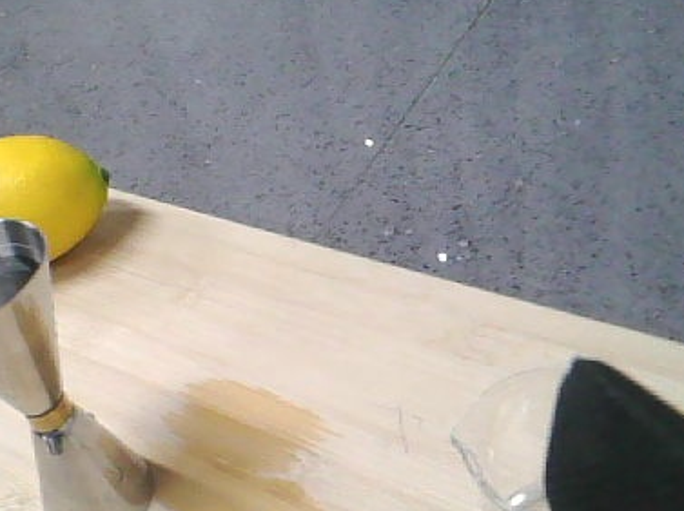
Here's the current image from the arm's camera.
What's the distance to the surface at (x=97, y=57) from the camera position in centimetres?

62.7

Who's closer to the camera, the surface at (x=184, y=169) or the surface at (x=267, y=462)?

surface at (x=267, y=462)

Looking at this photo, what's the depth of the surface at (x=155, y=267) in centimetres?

41.6

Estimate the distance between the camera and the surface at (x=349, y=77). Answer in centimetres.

54.5

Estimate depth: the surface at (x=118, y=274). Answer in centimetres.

41.7

